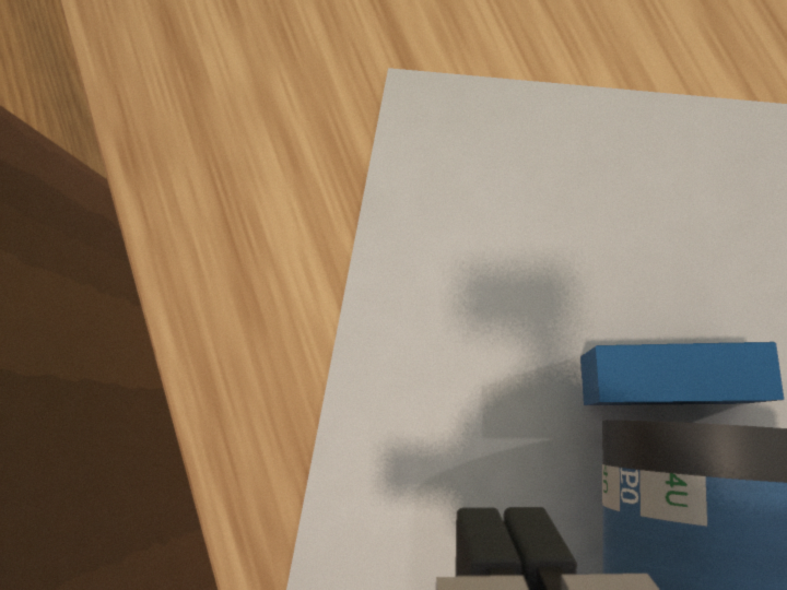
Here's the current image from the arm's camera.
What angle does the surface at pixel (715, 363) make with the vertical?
90°

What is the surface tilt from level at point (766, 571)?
1°

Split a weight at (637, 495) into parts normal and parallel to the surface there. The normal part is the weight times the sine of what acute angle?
34°

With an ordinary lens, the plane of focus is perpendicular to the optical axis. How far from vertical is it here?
76°

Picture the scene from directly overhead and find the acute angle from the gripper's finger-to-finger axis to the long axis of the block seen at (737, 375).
0°

